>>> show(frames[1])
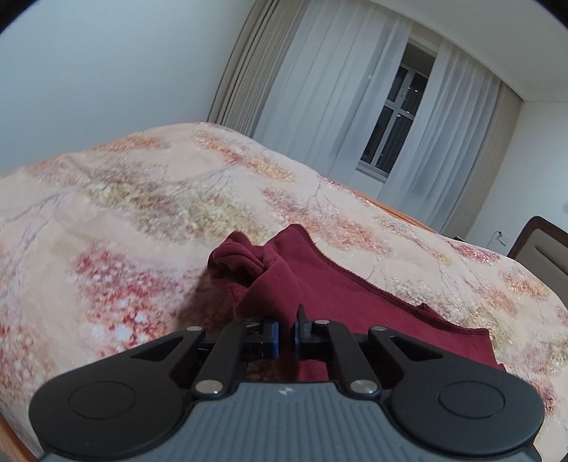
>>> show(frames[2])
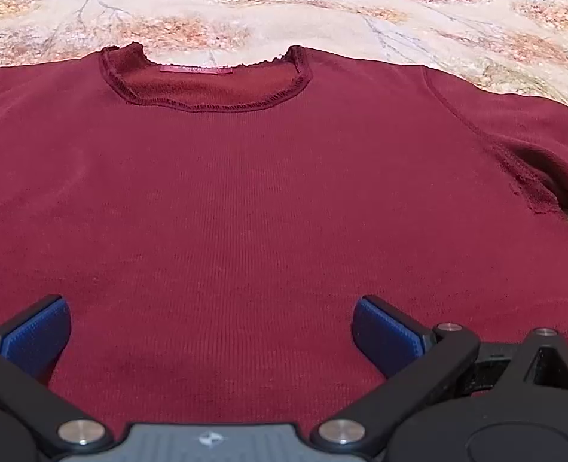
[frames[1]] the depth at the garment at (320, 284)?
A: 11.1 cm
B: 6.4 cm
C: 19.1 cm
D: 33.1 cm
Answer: D: 33.1 cm
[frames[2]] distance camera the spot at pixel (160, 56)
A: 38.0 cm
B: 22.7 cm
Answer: A: 38.0 cm
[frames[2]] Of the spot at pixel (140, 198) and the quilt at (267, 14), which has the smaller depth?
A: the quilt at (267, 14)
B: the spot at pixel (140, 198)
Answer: B: the spot at pixel (140, 198)
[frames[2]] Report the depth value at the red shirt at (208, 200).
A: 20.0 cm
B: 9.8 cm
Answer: A: 20.0 cm
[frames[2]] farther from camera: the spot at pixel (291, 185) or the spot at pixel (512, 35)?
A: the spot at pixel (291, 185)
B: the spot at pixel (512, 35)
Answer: B: the spot at pixel (512, 35)
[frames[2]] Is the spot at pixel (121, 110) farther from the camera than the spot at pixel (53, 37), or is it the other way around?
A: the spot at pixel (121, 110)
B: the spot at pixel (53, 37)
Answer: B: the spot at pixel (53, 37)
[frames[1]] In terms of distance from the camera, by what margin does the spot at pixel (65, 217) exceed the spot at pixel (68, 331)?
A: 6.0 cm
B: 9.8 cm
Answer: B: 9.8 cm
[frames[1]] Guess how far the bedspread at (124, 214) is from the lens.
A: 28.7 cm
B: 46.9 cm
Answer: A: 28.7 cm
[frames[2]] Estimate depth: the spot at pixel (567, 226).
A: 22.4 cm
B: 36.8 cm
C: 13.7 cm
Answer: A: 22.4 cm
